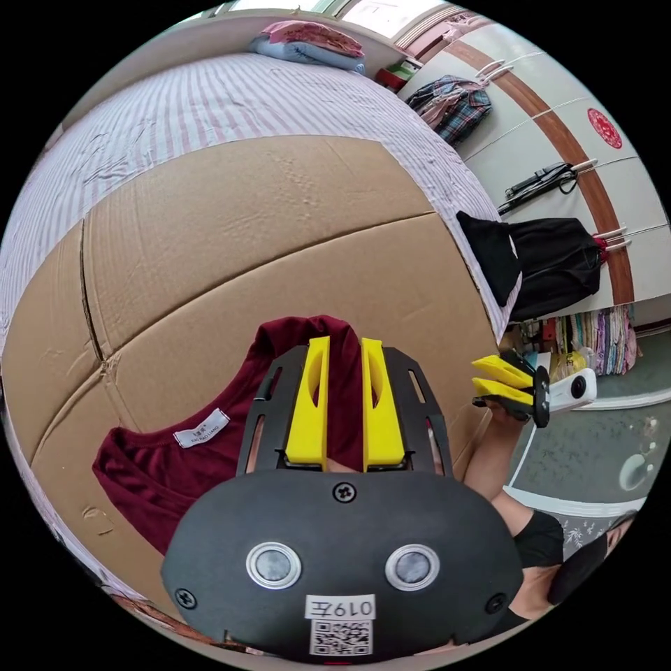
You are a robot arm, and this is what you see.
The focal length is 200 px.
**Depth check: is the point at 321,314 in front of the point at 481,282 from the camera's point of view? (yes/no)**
Yes

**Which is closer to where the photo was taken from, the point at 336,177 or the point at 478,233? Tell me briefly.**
It looks like the point at 336,177 is nearer.

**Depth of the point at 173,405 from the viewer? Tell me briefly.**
Close to 20.7 centimetres.

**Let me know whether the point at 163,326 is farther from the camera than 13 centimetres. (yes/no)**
Yes

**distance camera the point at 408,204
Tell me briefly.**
About 44.9 centimetres.

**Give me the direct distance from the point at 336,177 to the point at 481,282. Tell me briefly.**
About 60.8 centimetres apart.

